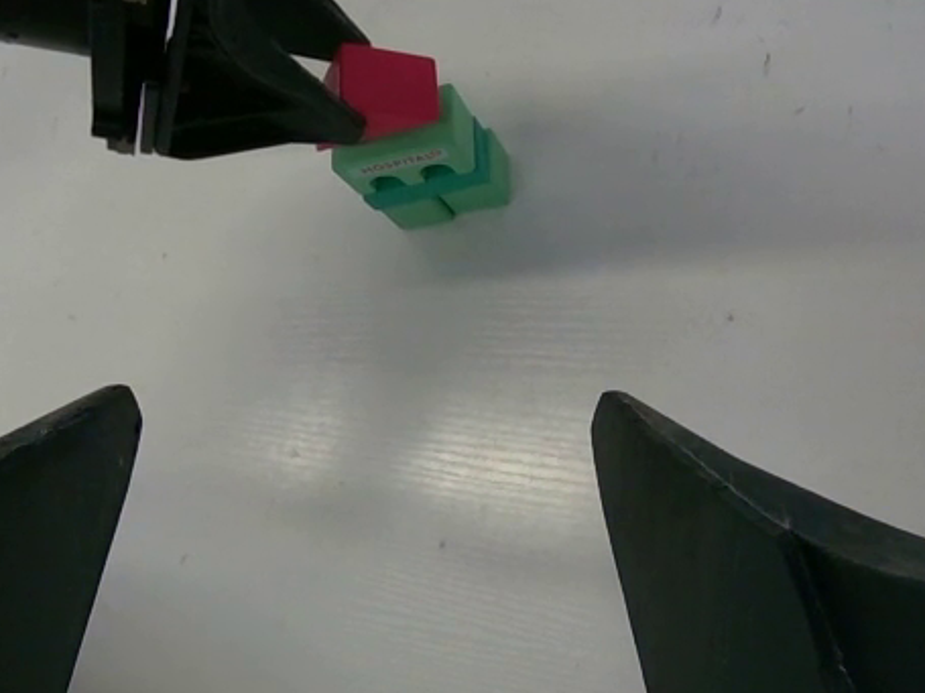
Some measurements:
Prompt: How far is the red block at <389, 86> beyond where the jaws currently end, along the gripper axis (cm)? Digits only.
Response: 19.2

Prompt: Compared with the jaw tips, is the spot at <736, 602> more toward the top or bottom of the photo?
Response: bottom

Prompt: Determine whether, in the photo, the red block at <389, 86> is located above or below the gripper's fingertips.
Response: above

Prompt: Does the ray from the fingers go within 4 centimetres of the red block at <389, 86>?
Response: no

